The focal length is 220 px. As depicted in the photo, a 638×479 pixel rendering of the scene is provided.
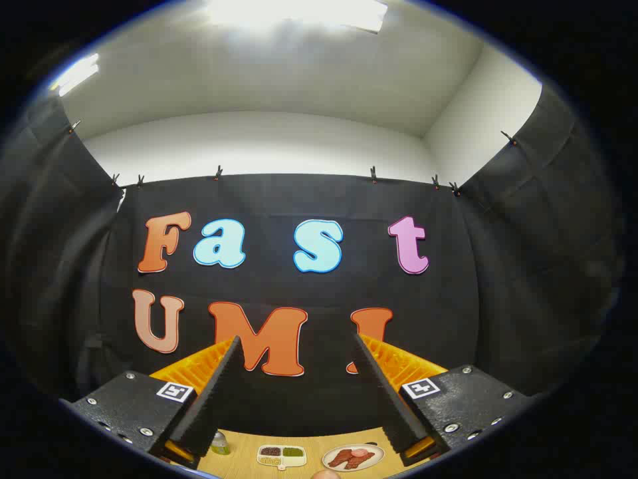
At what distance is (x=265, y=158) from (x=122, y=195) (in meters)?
0.966

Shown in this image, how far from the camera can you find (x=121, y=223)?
748 millimetres

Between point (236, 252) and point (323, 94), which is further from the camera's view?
point (323, 94)

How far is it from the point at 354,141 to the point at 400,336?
65.14 inches

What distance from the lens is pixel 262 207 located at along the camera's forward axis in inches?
33.31

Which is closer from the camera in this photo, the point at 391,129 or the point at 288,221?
the point at 288,221

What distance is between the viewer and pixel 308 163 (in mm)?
1422

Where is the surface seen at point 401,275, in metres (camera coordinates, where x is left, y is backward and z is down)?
(-0.306, -0.751, 0.146)

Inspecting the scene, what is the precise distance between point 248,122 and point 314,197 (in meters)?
1.233

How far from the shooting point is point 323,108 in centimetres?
165.6

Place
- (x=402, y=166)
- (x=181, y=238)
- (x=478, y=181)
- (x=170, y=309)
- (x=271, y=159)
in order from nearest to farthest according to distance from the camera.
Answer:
(x=170, y=309) < (x=181, y=238) < (x=478, y=181) < (x=271, y=159) < (x=402, y=166)

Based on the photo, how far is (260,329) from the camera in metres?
0.601

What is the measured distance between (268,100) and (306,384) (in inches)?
86.82

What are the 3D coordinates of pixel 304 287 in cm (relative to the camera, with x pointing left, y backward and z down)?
(4.4, -67.9, 17.6)

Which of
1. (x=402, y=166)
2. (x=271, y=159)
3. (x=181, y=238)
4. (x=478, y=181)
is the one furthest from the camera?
(x=402, y=166)

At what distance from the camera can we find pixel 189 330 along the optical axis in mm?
593

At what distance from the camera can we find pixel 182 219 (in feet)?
2.561

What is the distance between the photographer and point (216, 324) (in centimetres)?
59.6

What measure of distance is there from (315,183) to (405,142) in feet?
4.841

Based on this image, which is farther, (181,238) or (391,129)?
(391,129)

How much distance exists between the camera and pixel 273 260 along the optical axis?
0.715 metres

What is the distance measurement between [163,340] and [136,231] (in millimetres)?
579

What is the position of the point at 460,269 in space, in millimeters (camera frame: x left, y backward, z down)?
(-624, -805, 139)
